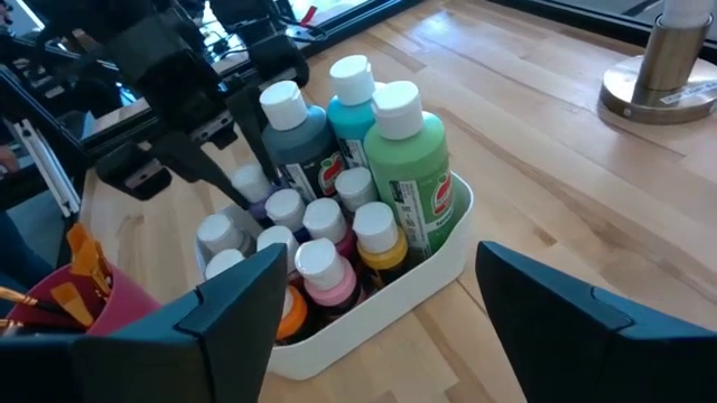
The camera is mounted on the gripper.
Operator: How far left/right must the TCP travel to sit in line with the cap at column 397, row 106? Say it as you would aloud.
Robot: one centimetre to the right
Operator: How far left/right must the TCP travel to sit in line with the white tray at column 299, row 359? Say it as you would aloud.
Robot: five centimetres to the left
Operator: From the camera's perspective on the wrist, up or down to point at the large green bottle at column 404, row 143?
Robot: up
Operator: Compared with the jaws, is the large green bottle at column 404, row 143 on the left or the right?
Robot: right
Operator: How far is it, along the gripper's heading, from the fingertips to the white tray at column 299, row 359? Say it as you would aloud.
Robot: ten centimetres
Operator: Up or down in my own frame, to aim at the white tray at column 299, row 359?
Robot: down
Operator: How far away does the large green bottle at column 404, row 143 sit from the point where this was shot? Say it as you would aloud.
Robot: twenty-one centimetres
